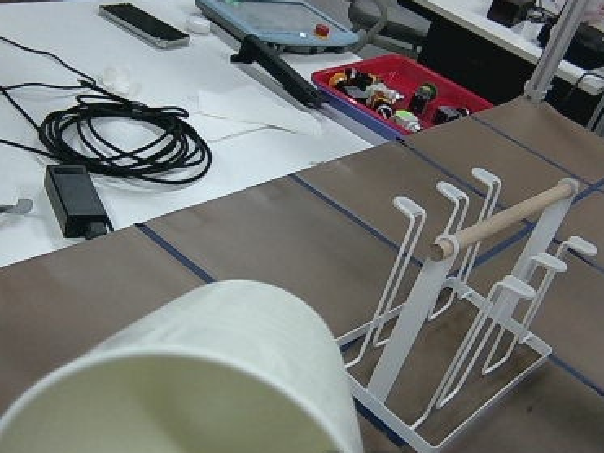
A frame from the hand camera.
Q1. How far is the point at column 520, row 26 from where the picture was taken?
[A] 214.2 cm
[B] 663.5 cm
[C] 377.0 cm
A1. A

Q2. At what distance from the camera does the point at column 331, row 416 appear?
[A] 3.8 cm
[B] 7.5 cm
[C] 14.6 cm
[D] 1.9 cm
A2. C

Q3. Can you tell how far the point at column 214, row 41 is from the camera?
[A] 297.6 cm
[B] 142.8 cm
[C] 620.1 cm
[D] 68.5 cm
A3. B

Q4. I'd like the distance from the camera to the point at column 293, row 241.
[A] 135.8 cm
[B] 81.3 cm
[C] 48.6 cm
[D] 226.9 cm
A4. B

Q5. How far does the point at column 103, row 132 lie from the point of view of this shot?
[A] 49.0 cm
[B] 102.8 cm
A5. B

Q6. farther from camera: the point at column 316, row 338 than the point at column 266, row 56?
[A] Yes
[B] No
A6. B

